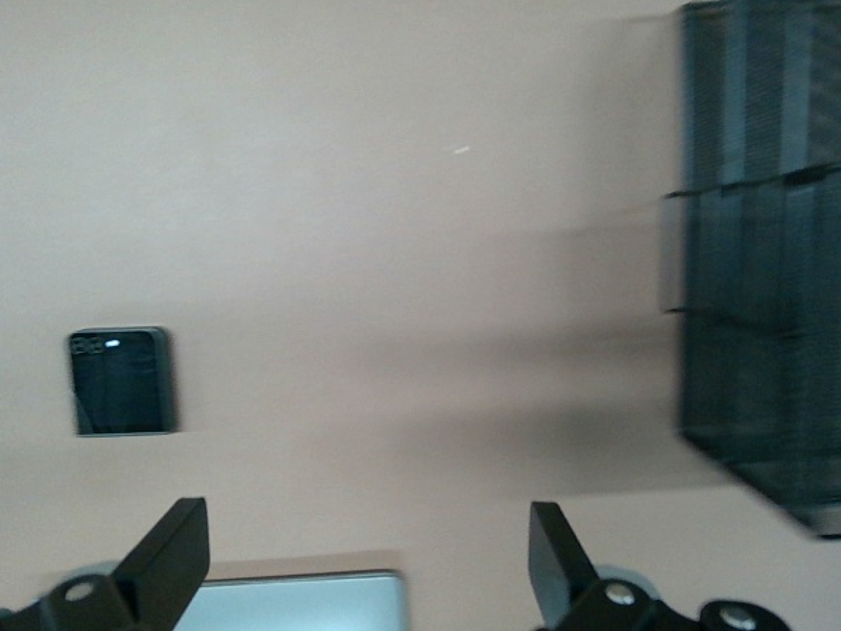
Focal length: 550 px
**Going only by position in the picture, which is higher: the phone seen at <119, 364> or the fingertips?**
the phone seen at <119, 364>

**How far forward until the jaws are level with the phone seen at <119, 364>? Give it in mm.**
259

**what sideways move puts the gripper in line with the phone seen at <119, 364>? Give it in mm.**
left by 211

